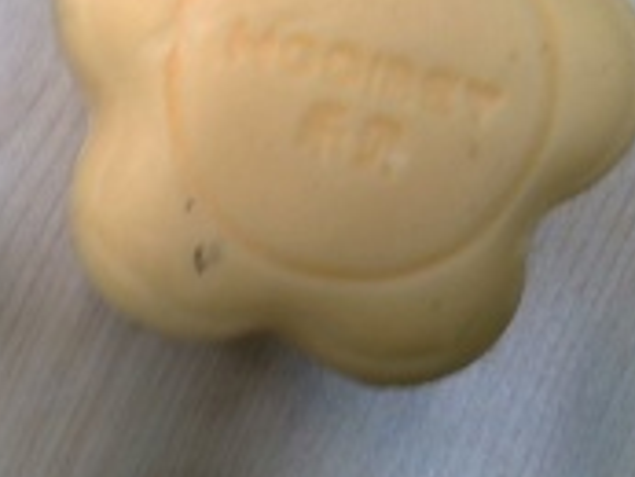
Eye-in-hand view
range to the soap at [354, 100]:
8 centimeters.
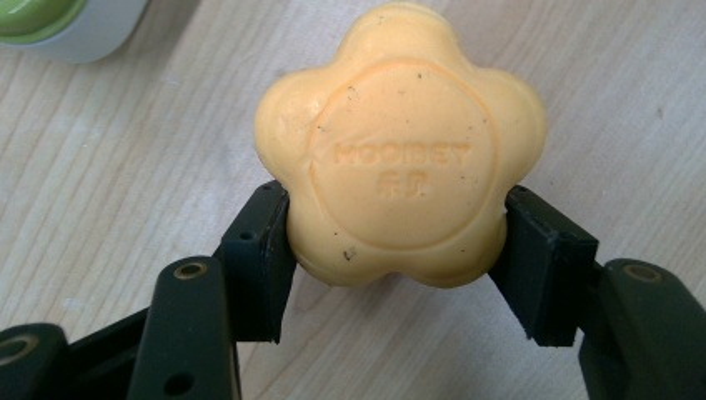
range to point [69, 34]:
9 centimeters.
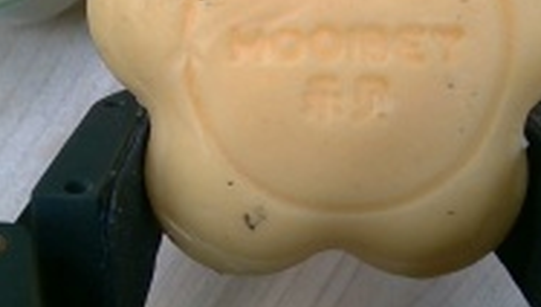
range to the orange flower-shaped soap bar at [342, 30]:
6 centimeters.
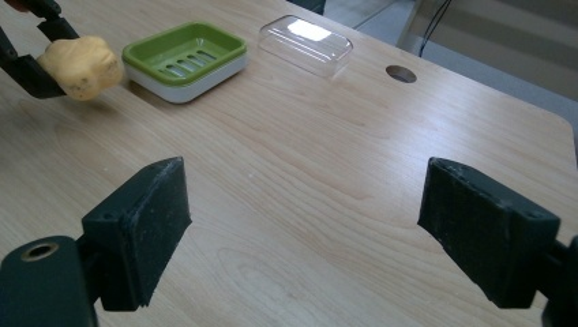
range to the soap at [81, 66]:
25 centimeters.
